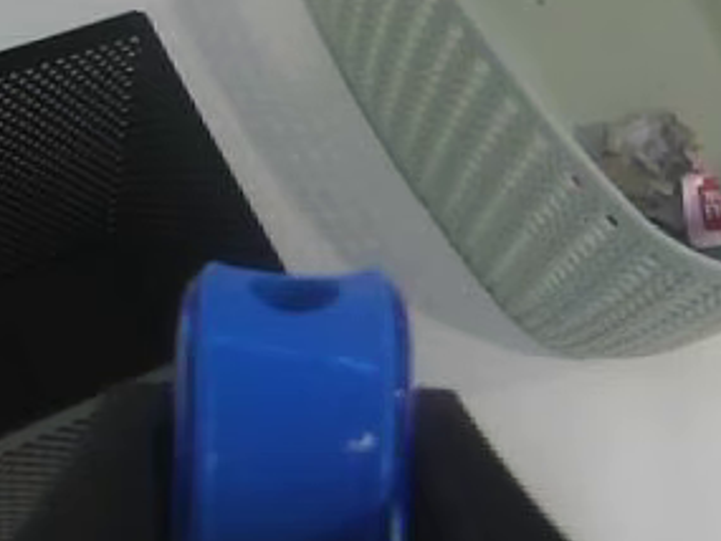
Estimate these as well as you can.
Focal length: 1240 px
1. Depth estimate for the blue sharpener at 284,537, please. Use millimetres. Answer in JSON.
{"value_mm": 99}
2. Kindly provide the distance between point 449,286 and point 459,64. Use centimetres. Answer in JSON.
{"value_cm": 8.2}
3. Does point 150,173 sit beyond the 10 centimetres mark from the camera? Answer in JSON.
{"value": true}
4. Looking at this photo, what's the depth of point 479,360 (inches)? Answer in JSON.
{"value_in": 13.9}
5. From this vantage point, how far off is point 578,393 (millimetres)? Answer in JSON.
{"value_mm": 356}
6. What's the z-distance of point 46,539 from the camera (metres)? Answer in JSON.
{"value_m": 0.090}
